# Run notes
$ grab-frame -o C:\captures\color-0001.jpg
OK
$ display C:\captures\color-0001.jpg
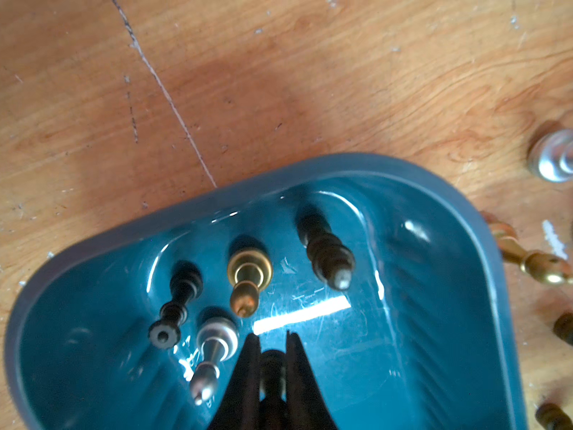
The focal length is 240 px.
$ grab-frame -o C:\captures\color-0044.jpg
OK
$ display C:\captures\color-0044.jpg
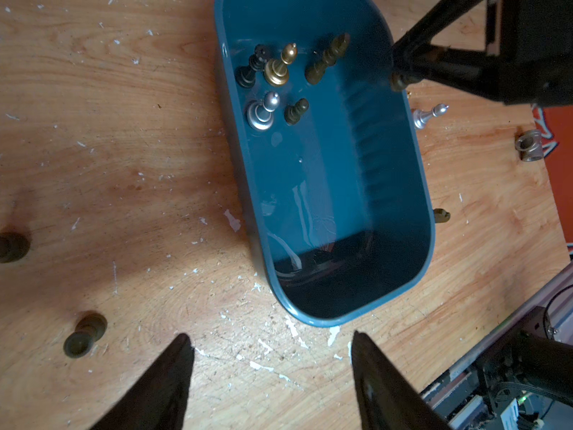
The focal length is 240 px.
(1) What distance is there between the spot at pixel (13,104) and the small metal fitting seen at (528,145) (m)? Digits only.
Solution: 0.671
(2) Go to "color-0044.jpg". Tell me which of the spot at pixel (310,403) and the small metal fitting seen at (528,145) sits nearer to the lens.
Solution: spot at pixel (310,403)
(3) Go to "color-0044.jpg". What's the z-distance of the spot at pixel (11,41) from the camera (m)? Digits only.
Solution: 0.146
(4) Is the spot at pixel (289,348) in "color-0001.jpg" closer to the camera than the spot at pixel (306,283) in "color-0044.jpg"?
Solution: Yes
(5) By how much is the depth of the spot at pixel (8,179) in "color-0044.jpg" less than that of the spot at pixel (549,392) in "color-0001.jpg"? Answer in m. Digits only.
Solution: 0.033
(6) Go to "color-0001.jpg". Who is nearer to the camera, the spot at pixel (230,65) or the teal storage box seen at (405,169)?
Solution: teal storage box seen at (405,169)
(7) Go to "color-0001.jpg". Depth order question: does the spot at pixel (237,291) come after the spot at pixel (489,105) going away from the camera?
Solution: No
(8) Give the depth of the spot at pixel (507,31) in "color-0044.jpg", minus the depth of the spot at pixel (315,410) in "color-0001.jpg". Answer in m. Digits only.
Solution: 0.057
